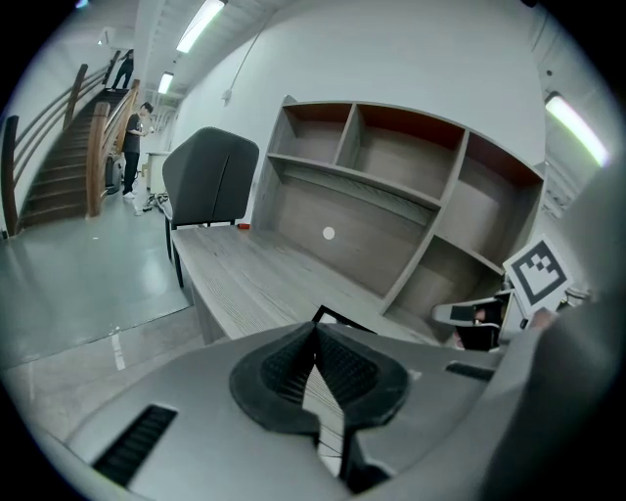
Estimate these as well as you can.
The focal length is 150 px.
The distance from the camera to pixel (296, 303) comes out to 343 millimeters.
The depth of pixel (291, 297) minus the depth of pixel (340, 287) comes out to -112 millimeters.
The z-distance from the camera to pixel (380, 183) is 340 millimeters.
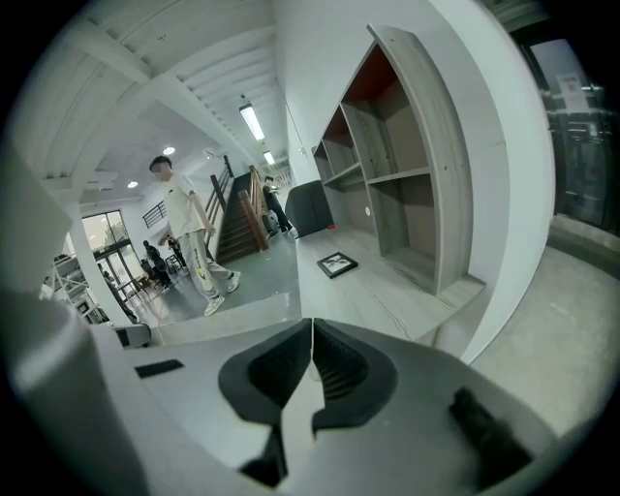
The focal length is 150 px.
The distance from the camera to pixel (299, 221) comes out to 1188 millimeters.
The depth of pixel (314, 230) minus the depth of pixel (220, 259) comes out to -1751 millimeters.
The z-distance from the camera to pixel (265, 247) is 3004 millimeters.
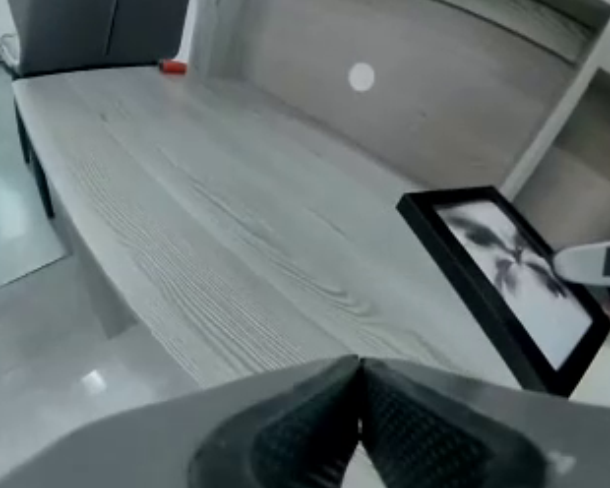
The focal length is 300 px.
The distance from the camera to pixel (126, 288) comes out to 199 millimeters.
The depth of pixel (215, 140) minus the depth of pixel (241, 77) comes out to -241 millimeters.
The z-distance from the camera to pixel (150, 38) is 569 millimeters.
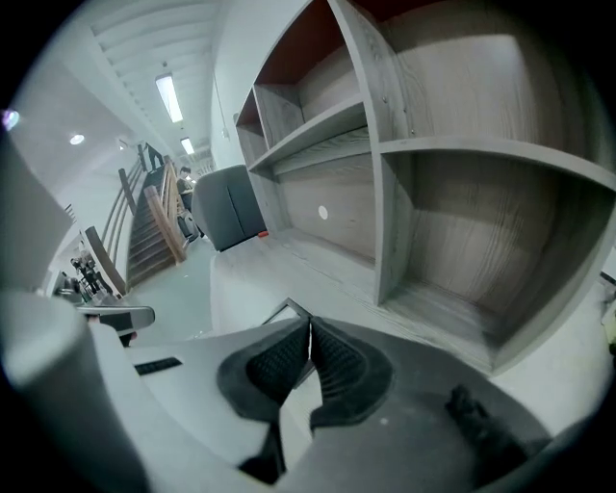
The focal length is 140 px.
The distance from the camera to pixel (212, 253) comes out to 1901 millimeters.
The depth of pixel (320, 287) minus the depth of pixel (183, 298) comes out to -752 millimeters.
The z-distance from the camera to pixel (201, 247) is 2242 millimeters.
